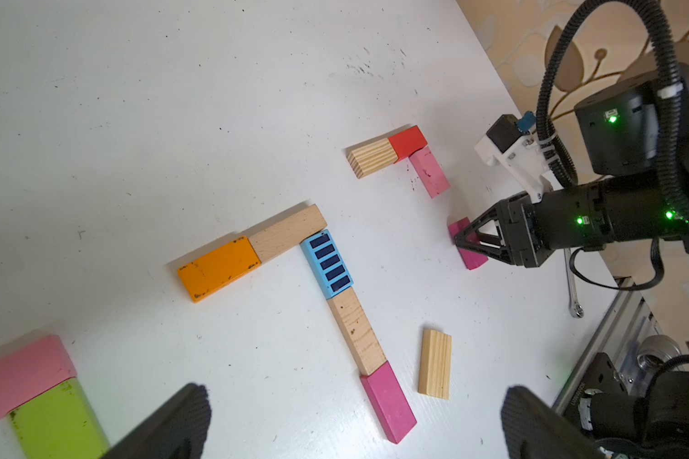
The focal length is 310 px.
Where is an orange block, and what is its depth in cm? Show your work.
Location: (232, 259)
Opposite edges: (210, 252), (228, 283)
Span in pixels = sqrt((228 - 210)^2 + (283 - 252)^2) = 36 px
Physical span: about 2.8 cm
Depth = focal length * physical span / span in pixels = 310 * 2.8 / 36 = 24.1 cm
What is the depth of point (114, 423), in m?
0.203
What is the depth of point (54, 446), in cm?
17.8
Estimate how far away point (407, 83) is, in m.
0.453
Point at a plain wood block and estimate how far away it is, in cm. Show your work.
Location: (284, 235)
Opposite edges: (254, 250), (322, 216)
Span in pixels = sqrt((322 - 254)^2 + (250 - 216)^2) = 76 px
Physical span: about 7.1 cm
Depth = focal length * physical span / span in pixels = 310 * 7.1 / 76 = 29.0 cm
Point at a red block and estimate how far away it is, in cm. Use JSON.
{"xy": [409, 140], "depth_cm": 39.7}
